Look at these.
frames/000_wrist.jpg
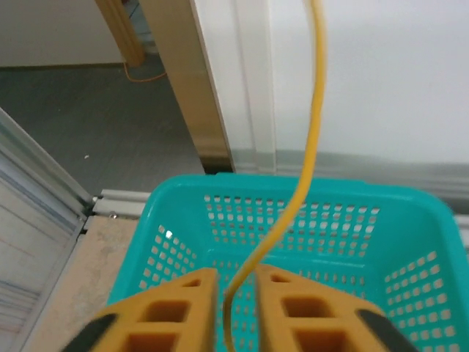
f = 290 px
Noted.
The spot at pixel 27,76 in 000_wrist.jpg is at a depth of 2.36 m.
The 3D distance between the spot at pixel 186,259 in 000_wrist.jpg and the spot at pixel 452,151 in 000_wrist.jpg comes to 0.32 m.
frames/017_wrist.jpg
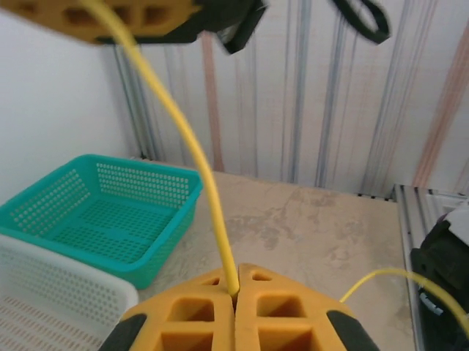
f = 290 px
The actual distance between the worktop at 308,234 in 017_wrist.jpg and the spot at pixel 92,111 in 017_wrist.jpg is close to 0.64 m.
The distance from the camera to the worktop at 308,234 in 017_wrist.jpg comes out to 0.58 m.
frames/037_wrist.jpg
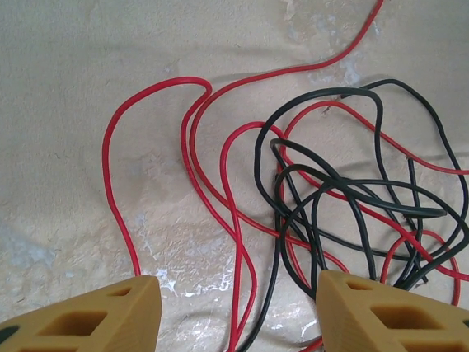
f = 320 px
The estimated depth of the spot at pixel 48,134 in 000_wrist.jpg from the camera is 1.86 m.
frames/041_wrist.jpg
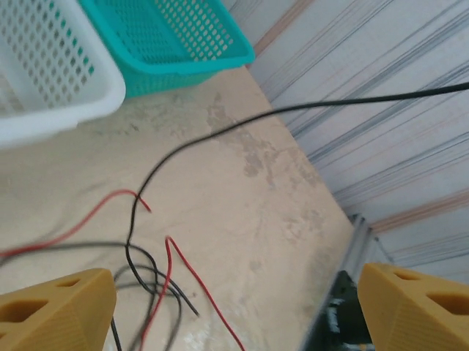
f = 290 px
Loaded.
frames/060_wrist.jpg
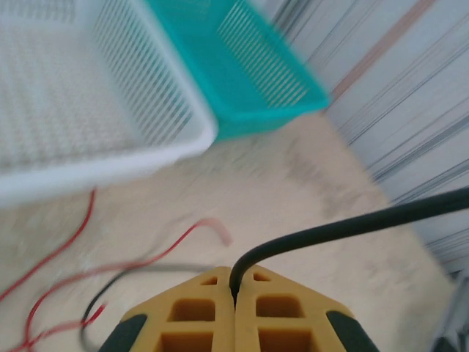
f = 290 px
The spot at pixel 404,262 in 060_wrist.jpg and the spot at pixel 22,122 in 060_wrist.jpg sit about 0.62 m from each other.
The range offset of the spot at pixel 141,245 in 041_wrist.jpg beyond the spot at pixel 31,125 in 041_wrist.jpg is 0.12 m.
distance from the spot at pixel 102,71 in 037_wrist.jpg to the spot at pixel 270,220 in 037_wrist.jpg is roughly 0.13 m
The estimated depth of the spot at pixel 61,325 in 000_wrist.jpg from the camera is 0.33 m.
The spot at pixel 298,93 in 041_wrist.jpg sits 0.68 m from the camera.
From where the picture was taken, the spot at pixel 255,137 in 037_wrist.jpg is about 0.20 m away.
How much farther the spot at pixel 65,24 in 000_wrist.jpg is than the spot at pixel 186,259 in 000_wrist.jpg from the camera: 1.64 m.
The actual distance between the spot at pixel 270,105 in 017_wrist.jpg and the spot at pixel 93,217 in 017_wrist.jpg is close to 0.50 m.
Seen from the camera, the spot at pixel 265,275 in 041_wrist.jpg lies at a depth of 0.41 m.
